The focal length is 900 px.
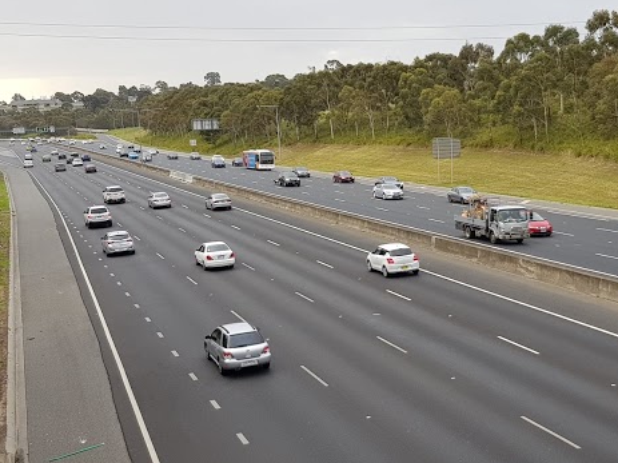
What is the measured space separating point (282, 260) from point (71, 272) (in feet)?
32.8

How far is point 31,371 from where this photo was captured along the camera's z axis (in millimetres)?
26194

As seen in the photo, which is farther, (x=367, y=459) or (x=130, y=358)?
(x=130, y=358)

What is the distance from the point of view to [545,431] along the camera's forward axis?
1803 cm

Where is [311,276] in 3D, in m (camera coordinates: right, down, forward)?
(0.15, 1.99, 39.65)

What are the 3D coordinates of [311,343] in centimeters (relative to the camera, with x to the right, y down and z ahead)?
(11, 339, 2727)

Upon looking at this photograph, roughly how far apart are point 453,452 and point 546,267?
19.0 metres

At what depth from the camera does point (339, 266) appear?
42.2m

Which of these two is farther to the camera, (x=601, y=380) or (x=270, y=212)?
(x=270, y=212)

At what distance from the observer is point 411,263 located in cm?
3836

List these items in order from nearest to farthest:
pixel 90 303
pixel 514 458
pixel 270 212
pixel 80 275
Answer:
pixel 514 458 < pixel 90 303 < pixel 80 275 < pixel 270 212

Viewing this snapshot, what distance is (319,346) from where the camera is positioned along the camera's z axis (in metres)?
26.9

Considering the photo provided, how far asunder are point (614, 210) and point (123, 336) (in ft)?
128

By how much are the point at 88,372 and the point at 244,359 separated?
15.3 ft

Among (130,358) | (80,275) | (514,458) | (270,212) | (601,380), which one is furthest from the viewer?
(270,212)

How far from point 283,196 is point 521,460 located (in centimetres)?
5888

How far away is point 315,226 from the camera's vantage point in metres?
58.7

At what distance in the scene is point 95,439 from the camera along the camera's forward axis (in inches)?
783

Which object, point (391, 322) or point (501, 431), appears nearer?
point (501, 431)

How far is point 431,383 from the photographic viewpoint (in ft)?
72.7

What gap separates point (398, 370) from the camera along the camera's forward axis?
930 inches

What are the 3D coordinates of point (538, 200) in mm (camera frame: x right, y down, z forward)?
(17420, -2325, 67115)

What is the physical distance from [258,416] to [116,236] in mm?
30063
